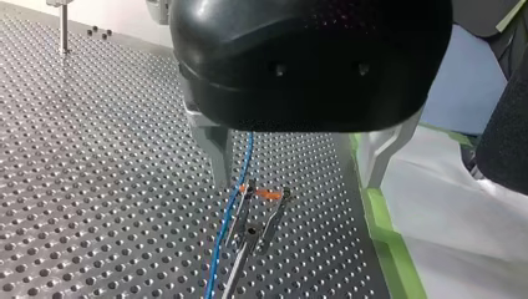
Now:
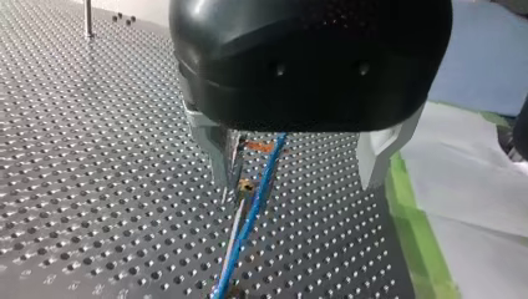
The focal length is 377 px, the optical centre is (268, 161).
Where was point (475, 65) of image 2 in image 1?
[439, 85]
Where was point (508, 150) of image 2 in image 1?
[471, 167]
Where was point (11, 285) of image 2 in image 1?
out of view
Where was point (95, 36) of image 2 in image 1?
[70, 52]
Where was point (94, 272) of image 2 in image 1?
out of view
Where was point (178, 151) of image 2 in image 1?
[164, 177]
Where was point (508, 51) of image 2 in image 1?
[470, 72]
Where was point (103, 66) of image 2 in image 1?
[82, 85]
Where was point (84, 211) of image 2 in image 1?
[72, 244]
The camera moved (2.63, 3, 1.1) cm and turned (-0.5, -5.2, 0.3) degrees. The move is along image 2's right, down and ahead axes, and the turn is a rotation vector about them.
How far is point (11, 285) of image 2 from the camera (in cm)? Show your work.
Same point in image 1: out of view, so can't triangulate
Estimated depth ≈ 30.0 cm
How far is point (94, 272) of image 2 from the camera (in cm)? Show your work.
Same point in image 1: out of view, so can't triangulate
Estimated depth ≈ 32.7 cm
